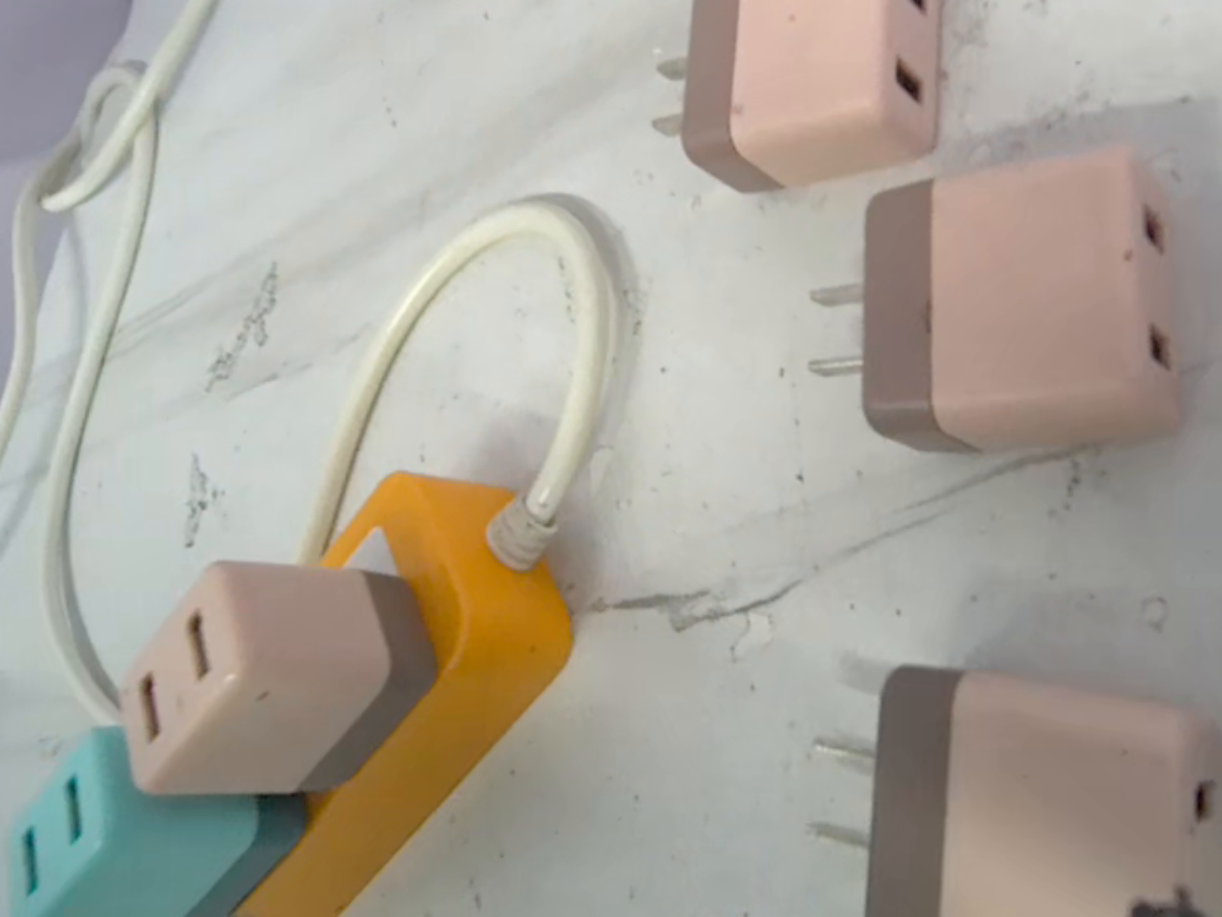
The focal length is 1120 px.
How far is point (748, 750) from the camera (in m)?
0.216
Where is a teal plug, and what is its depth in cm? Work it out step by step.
Location: (121, 864)
Opposite edges: (20, 816), (242, 900)
Size in the image = √((242 - 20)² + (900 - 816)²) = 237 px
Physical size ≈ 4.8 cm
Distance from the camera = focal length · physical size / size in the image = 1120 · 4.8 / 237 = 22.7 cm
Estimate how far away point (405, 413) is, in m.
0.307
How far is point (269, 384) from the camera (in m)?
0.353
